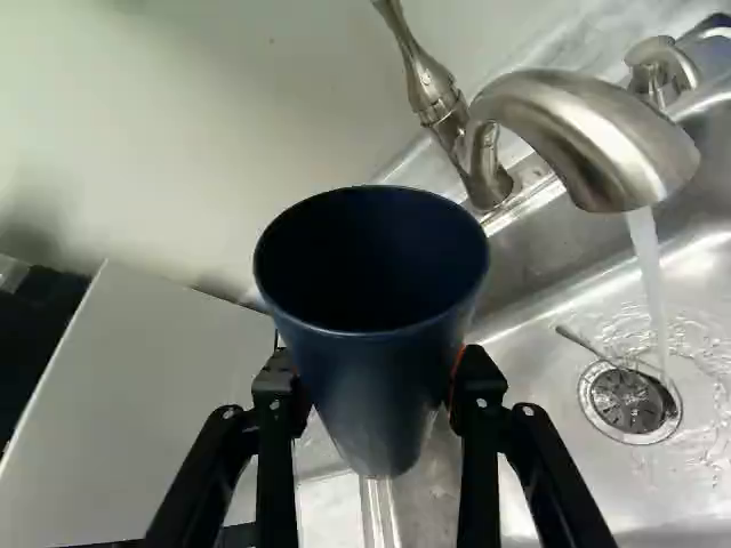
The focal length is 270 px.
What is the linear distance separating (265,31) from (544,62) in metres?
0.33

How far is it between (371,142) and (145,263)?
0.47 m

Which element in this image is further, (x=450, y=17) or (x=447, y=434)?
(x=447, y=434)

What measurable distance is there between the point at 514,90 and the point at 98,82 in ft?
1.44

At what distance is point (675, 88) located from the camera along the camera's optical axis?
27.7 centimetres

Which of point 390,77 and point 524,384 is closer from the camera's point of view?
point 390,77

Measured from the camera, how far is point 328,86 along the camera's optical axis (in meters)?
0.34

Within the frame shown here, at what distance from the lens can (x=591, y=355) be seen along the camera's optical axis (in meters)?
0.42

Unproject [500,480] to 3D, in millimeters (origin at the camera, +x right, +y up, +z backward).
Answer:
(195, -303, -422)

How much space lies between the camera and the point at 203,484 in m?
0.09

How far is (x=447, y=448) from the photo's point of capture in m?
0.40

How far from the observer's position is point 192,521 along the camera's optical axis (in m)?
0.08

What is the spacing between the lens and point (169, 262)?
516 mm

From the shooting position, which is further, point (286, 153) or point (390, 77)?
point (286, 153)

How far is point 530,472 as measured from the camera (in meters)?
0.11

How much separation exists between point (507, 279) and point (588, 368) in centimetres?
18.0

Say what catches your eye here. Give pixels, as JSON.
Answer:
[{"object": "dark blue cup", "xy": [383, 378]}]

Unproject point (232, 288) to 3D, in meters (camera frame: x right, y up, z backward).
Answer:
(-0.315, -0.006, -0.599)
